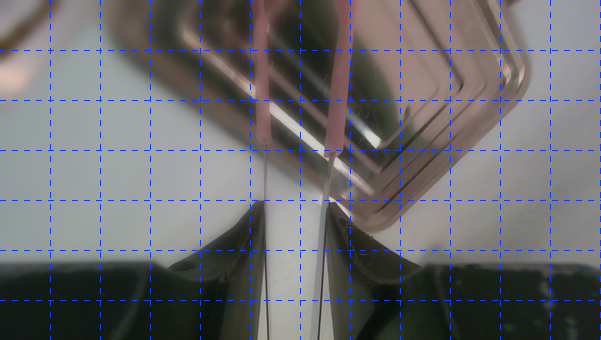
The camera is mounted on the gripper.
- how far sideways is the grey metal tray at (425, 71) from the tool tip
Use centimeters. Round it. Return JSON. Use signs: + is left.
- {"left_cm": -13}
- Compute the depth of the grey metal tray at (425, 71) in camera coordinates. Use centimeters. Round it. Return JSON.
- {"value_cm": 30}
